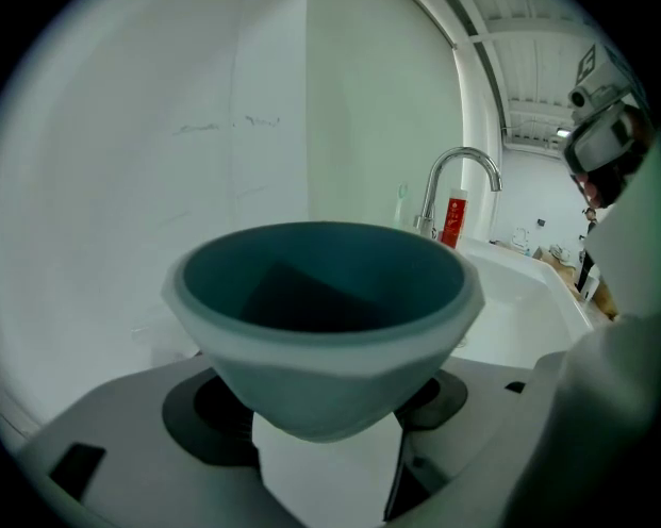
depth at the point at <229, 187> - 15 centimeters.
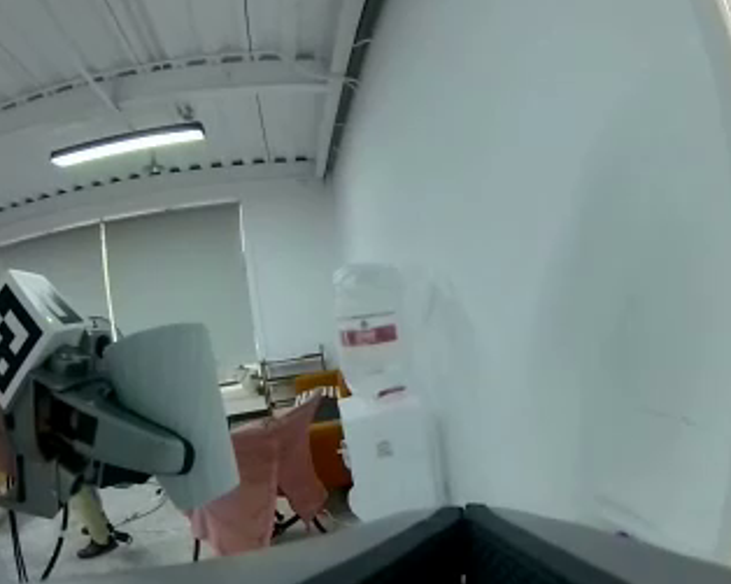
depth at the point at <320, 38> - 221 centimeters.
